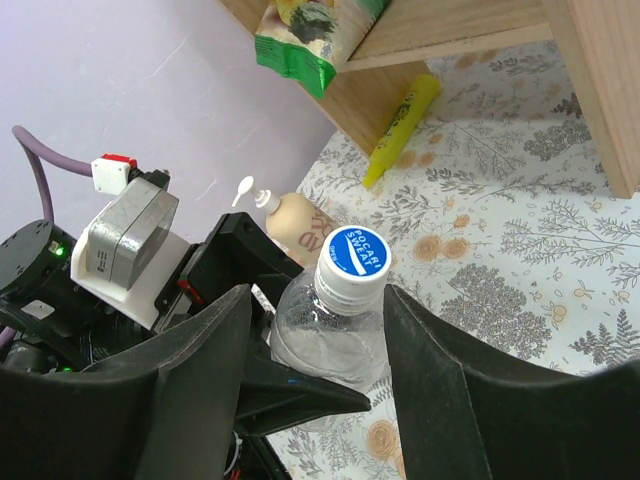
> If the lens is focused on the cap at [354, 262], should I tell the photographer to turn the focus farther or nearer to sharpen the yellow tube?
farther
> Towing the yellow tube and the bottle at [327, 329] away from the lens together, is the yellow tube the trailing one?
no
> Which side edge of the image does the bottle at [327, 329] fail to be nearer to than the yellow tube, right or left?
right
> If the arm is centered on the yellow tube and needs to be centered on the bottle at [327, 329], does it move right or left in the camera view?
left
